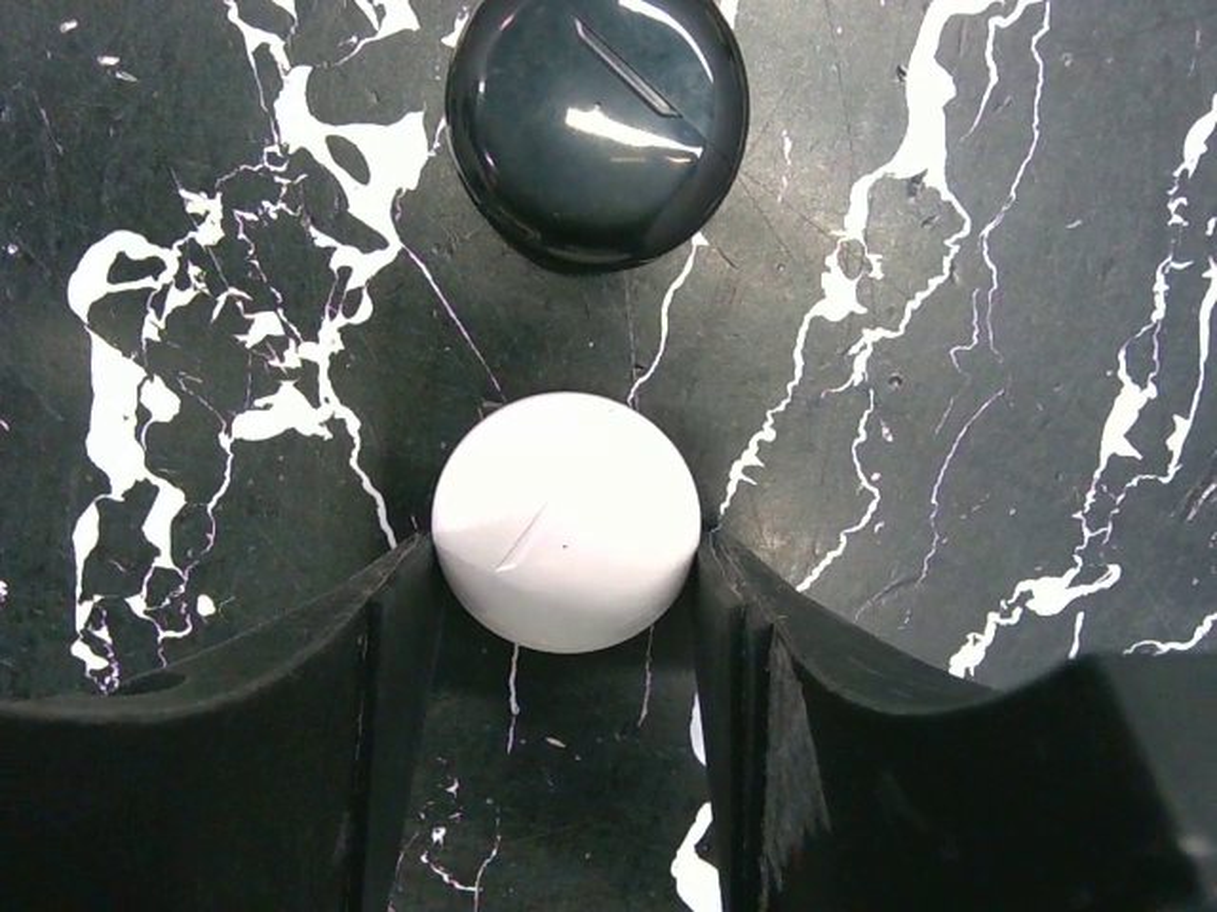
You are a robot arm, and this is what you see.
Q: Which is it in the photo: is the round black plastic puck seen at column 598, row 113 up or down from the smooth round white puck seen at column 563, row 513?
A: up
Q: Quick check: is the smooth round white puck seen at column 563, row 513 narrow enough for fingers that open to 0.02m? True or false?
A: False.
